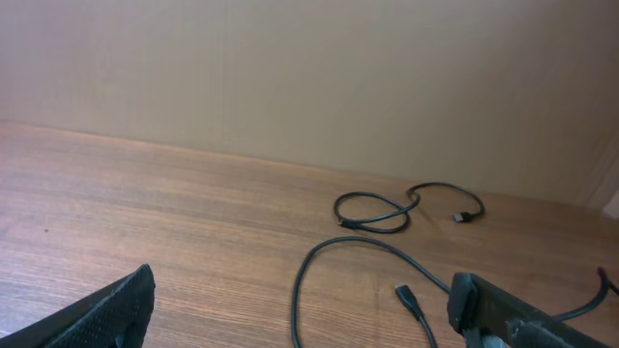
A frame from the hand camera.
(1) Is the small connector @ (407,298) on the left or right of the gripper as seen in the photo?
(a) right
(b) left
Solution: a
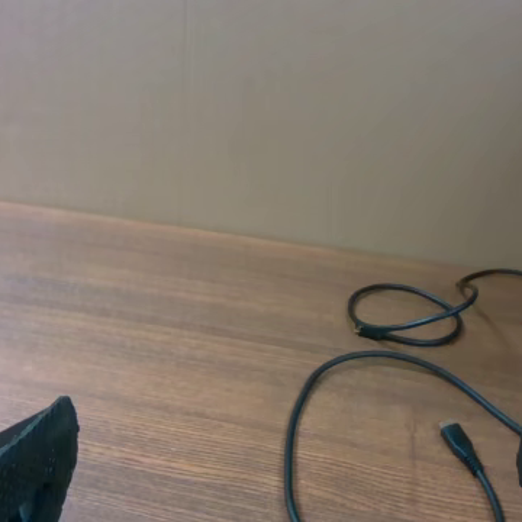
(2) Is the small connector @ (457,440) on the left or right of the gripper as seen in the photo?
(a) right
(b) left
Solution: a
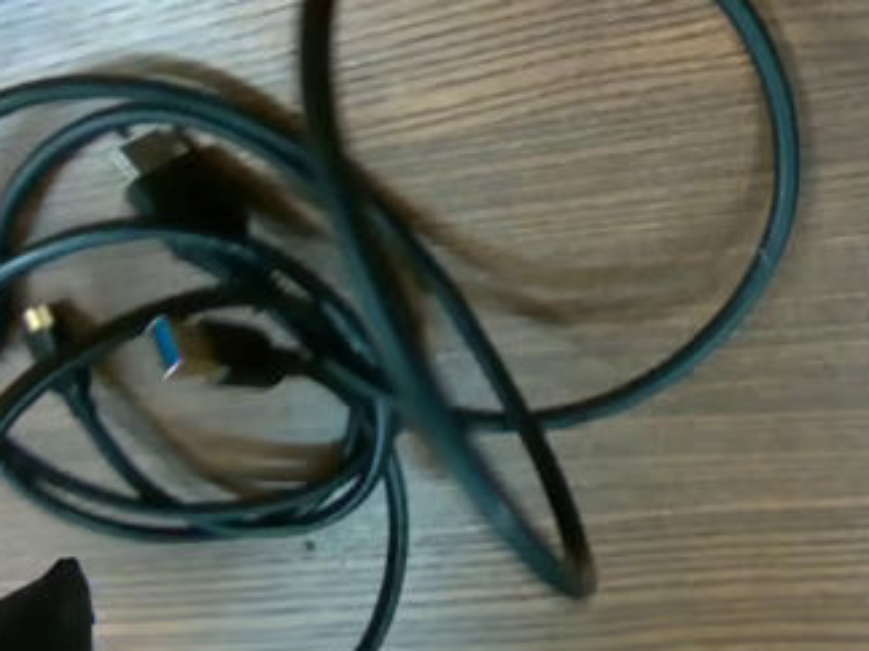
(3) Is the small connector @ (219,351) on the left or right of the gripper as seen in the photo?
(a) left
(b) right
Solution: a
